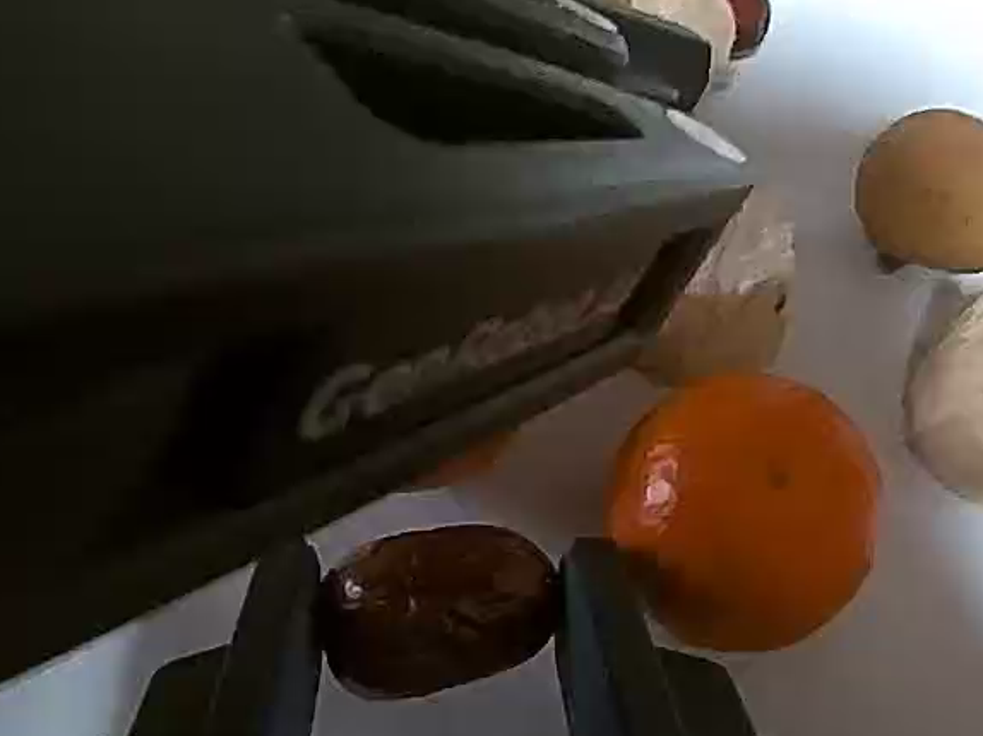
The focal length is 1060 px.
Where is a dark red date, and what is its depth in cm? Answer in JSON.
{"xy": [439, 610], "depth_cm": 11.3}
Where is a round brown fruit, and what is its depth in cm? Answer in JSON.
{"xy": [939, 190], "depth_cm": 14.5}
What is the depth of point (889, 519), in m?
0.139
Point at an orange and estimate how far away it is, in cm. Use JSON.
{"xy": [742, 512], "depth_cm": 11.5}
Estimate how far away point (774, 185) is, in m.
0.168
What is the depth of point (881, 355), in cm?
15.2
